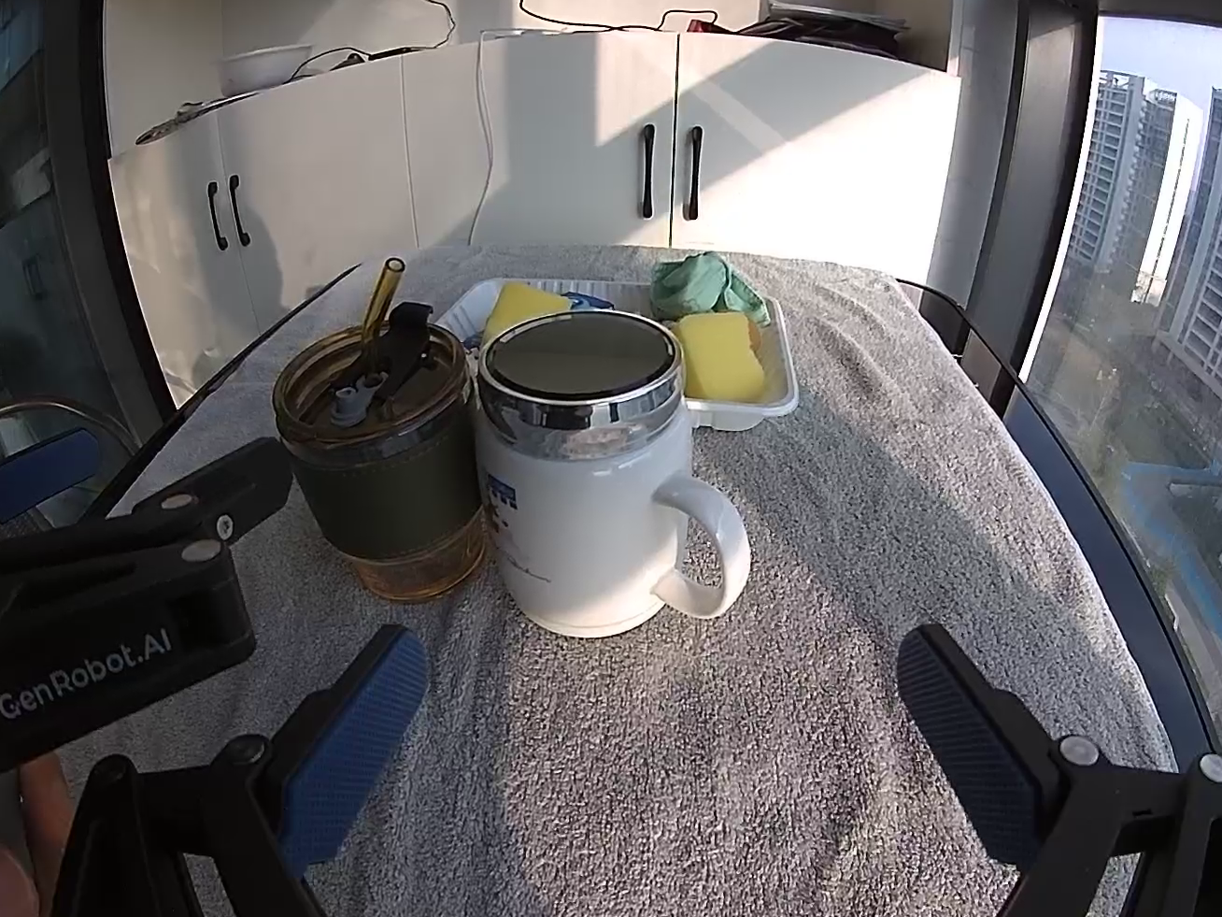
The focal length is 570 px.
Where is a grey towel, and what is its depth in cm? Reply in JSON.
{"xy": [681, 822], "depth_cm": 18.2}
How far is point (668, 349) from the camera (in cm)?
20.9
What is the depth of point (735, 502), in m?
0.320
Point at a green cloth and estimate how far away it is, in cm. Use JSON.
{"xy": [696, 286], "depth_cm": 41.1}
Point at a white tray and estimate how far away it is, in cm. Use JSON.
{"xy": [468, 315], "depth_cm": 46.4}
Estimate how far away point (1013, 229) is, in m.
0.630
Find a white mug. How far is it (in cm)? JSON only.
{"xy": [592, 496], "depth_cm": 19.8}
